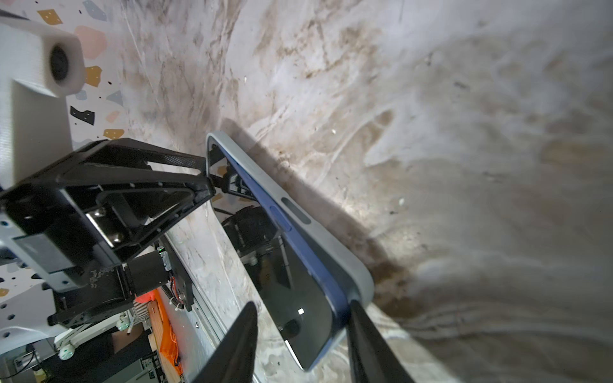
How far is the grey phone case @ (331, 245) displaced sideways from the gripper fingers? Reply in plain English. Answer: Roughly 1.5 centimetres to the right for the grey phone case @ (331, 245).
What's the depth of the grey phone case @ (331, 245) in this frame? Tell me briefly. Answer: About 10.1 centimetres.
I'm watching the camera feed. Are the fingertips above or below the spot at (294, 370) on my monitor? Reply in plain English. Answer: The fingertips appear above the spot at (294, 370) in the photo.
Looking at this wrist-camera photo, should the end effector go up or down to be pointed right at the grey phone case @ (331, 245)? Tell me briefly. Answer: Up, as the camera sees it.
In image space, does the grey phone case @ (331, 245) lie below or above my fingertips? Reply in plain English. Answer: In the picture, the grey phone case @ (331, 245) is above the fingertips.
